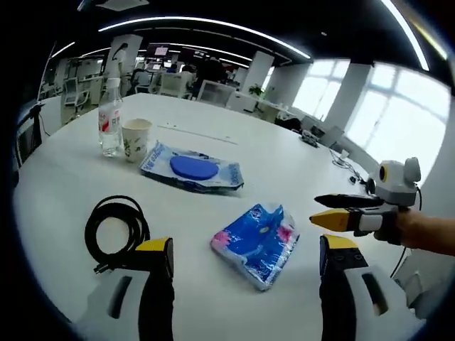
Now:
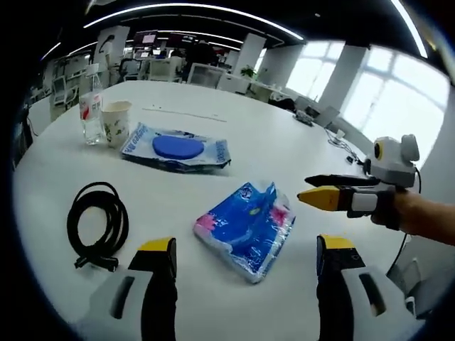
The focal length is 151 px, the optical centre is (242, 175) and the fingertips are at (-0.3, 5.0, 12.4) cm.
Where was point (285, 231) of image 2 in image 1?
[290, 247]
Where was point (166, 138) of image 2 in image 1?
[183, 159]
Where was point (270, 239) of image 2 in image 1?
[277, 253]
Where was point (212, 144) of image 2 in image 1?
[225, 167]
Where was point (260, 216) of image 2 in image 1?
[269, 234]
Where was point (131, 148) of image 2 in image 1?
[150, 165]
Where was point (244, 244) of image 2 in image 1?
[256, 256]
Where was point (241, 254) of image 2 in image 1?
[252, 265]
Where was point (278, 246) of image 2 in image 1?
[283, 259]
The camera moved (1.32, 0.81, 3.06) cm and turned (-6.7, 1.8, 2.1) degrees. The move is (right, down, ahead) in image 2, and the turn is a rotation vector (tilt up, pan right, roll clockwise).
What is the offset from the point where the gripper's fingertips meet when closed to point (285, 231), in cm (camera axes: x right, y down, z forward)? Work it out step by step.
Same point in image 1: (290, 247)
Lens distortion: too large to triangulate
Estimated depth ≈ 21.3 cm
Right of the camera ≈ 6.5 cm
Down from the camera ≈ 8.7 cm
From the fingertips = (right, down, depth) − fingertips = (6.5, 8.7, 21.3) − (-0.3, 5.0, 12.4) = (6.8, 3.7, 8.9) cm
Is that point where the fingertips would close? no
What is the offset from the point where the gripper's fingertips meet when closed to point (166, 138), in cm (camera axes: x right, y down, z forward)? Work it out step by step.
Same point in image 1: (183, 159)
Lens distortion: too large to triangulate
Estimated depth ≈ 28.1 cm
Right of the camera ≈ -16.0 cm
Down from the camera ≈ -7.7 cm
From the fingertips = (right, down, depth) − fingertips = (-16.0, -7.7, 28.1) − (-0.3, 5.0, 12.4) = (-15.7, -12.7, 15.7) cm
Is that point where the fingertips would close? no
